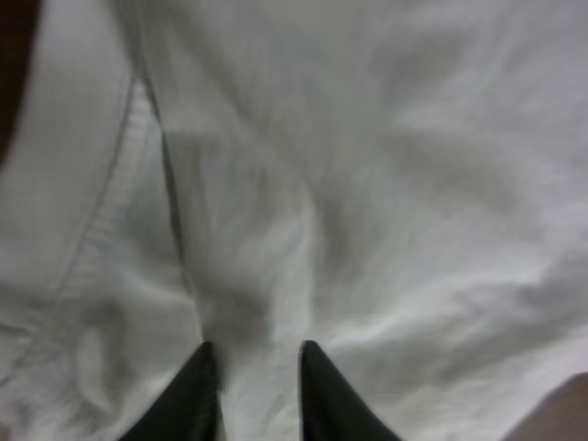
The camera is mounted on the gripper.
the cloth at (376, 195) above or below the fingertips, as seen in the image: Above.
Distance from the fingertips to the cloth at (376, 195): 5.2 cm.
